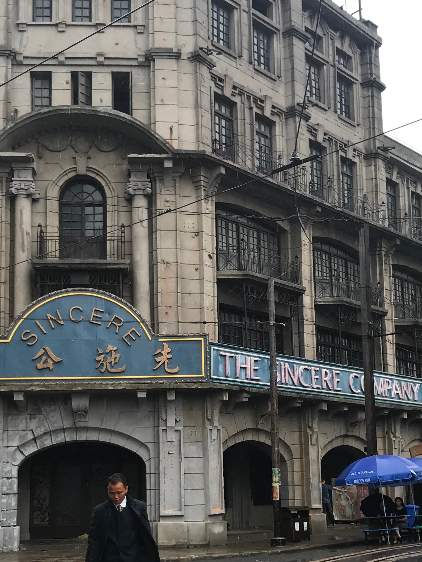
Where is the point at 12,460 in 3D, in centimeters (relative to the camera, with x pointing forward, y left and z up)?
(2476, 591, -535)

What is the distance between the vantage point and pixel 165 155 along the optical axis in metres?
27.3

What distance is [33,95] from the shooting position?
28.4 metres

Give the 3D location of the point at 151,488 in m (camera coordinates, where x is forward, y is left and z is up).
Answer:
(25.13, 1.81, -6.31)

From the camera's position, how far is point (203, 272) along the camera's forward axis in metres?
27.2

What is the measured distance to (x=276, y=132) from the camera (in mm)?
32998

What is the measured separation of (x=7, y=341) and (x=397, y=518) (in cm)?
1323

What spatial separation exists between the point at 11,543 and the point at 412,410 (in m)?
17.9

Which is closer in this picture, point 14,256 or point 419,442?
point 14,256

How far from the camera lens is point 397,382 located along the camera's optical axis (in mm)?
33285

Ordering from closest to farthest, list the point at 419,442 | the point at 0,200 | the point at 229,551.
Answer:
the point at 229,551, the point at 0,200, the point at 419,442

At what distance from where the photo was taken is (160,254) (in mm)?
27011

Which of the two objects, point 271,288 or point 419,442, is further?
point 419,442

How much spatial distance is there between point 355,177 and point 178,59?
11.3m

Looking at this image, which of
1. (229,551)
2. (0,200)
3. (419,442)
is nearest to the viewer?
(229,551)

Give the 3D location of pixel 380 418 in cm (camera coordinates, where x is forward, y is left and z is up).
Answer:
(3414, -695, -564)

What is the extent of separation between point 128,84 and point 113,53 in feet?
3.52

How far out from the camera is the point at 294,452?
2970 centimetres

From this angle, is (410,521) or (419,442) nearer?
(410,521)

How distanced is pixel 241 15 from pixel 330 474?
1856cm

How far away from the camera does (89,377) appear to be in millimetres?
24563

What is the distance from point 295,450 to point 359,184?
12946 mm

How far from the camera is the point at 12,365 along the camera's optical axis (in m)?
24.3
